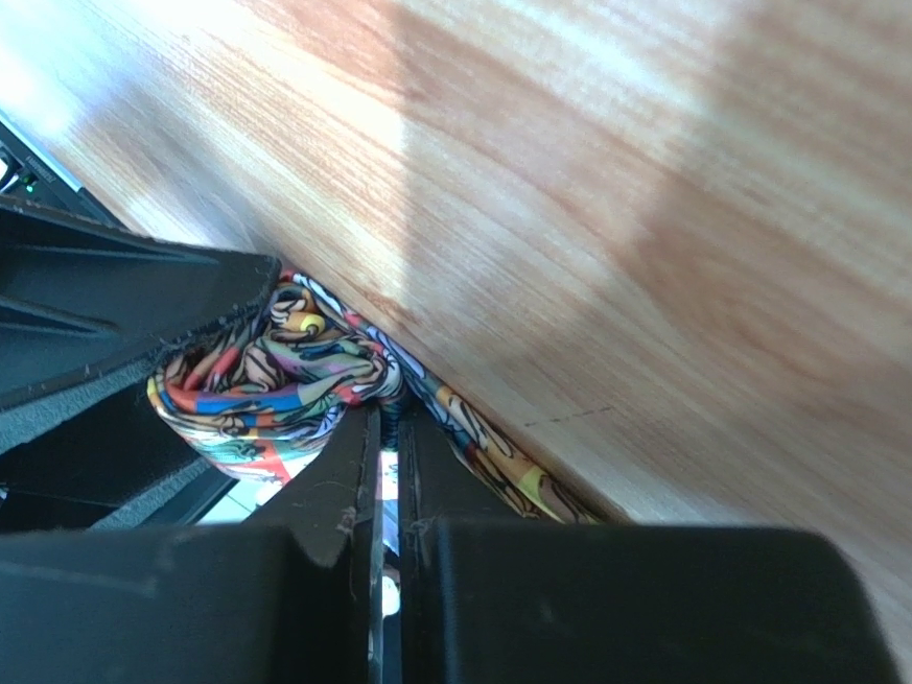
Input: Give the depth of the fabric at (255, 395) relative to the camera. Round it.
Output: about 5 in
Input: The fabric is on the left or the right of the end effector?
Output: left
